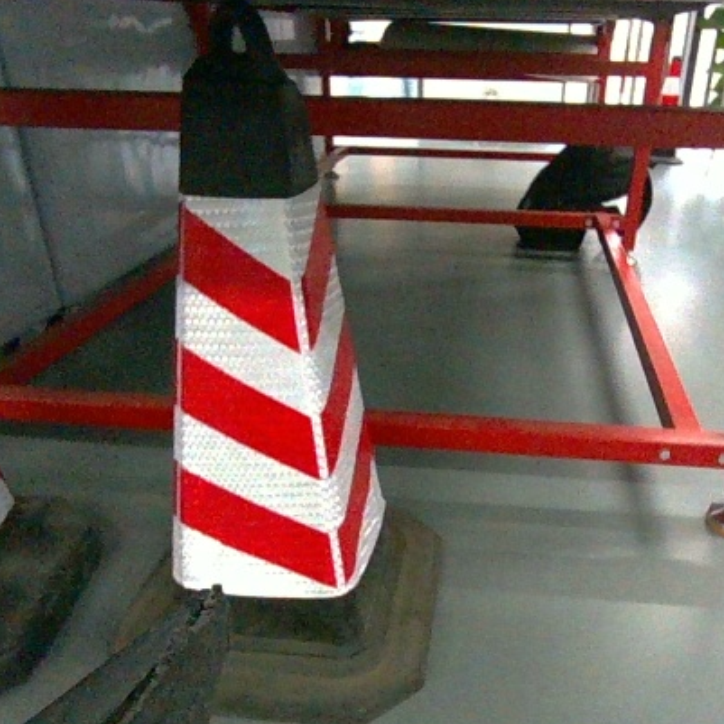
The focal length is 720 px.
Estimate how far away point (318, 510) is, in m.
0.74
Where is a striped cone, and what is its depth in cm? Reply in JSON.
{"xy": [277, 491], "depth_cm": 73.5}
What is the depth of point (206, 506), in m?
0.75
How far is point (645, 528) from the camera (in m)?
1.06
